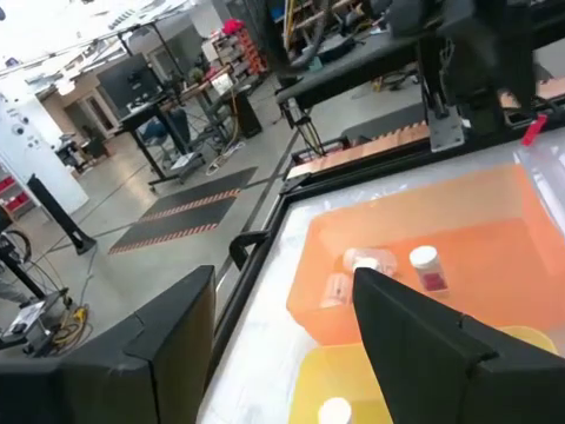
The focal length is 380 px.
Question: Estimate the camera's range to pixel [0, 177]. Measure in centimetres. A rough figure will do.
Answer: Approximately 419 centimetres.

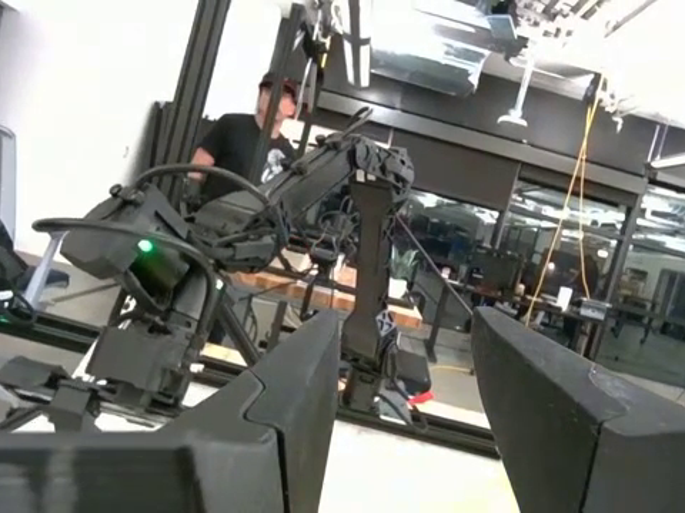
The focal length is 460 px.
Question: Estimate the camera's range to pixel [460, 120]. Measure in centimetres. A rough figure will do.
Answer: Approximately 385 centimetres.

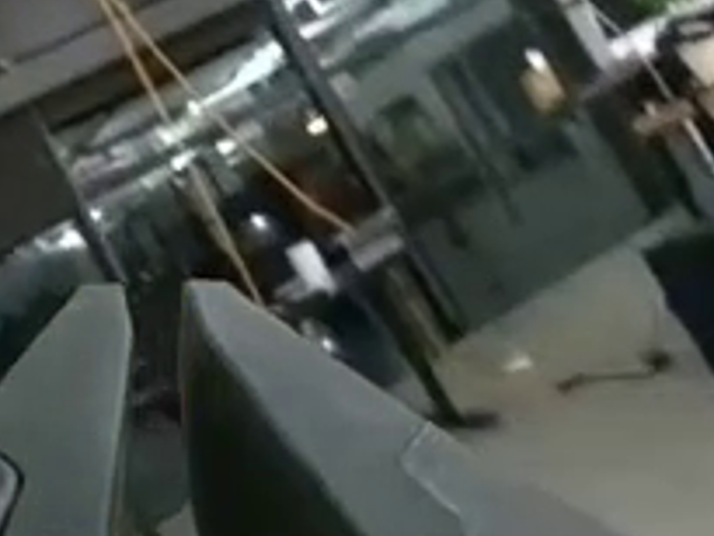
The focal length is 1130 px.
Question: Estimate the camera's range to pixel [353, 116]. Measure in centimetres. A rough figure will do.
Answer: Approximately 474 centimetres.

